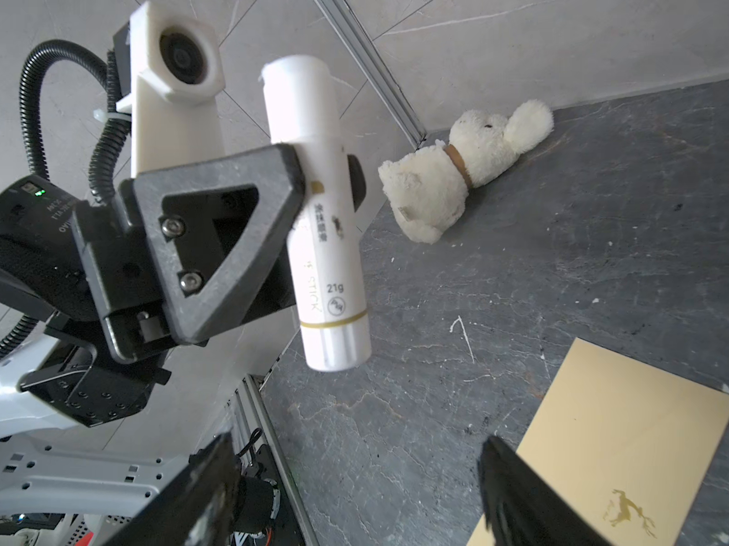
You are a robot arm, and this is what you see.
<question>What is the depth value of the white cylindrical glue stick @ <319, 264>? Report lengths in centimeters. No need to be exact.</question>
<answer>~10cm.</answer>
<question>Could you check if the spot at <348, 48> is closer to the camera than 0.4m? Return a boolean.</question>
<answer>False</answer>
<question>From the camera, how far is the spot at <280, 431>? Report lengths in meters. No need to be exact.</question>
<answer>~0.55m.</answer>
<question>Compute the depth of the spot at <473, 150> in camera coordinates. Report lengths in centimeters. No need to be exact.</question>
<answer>~48cm.</answer>
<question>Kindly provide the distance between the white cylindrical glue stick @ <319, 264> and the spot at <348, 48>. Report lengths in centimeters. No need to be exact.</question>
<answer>~77cm.</answer>
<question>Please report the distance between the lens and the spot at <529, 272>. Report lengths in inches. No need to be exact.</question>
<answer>~16in.</answer>
